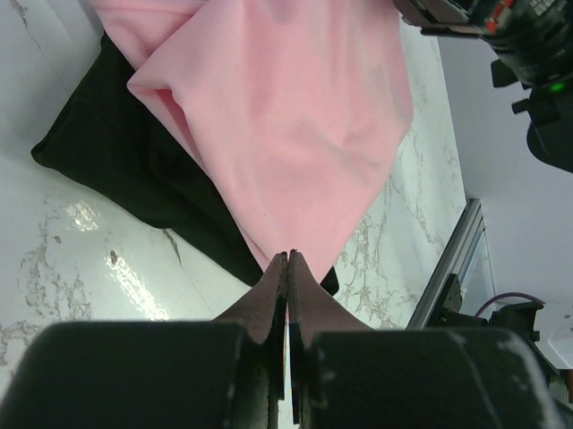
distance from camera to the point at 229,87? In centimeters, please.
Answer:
17.7 cm.
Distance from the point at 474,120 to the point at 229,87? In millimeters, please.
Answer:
584 mm.
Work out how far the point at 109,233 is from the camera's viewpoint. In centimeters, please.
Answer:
18.4 cm.
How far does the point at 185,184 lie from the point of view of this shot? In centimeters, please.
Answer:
20.2 cm.
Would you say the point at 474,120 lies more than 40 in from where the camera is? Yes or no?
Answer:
No.
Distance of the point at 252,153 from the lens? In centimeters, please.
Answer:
19.8 cm.
